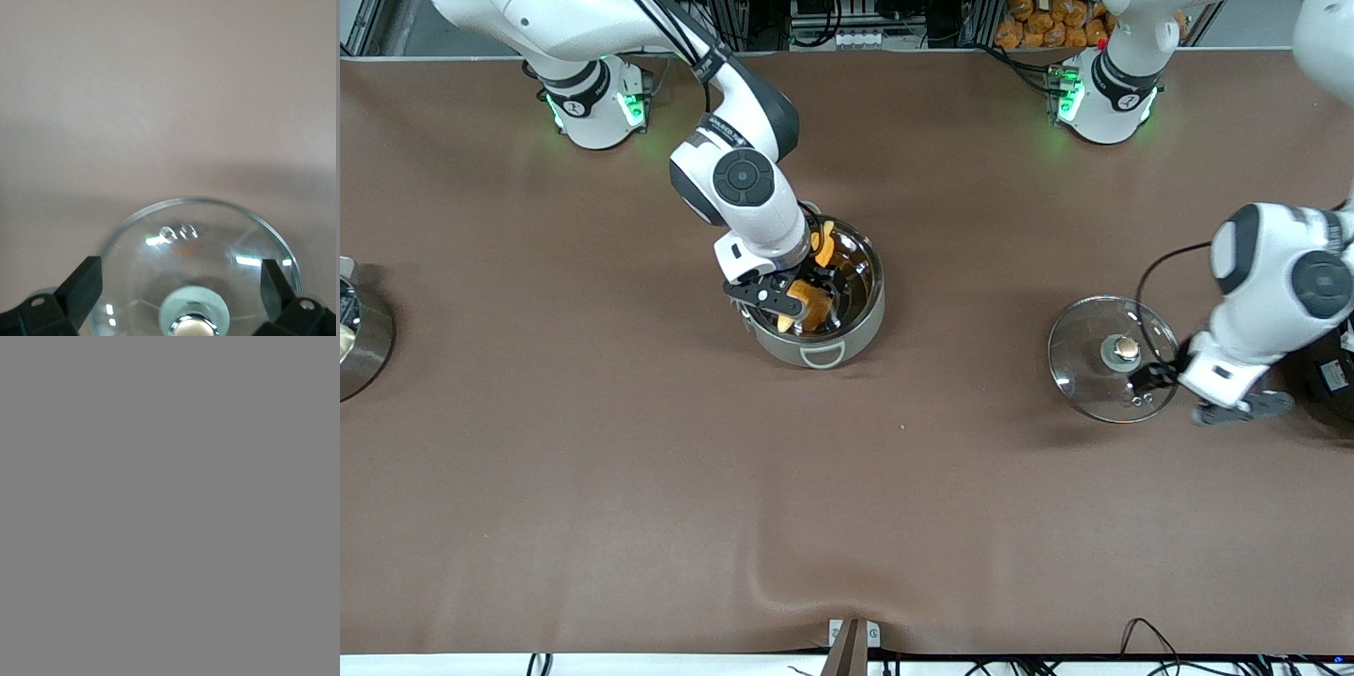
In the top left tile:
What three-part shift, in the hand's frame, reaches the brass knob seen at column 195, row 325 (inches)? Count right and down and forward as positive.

0.3, 3.5, 3.0

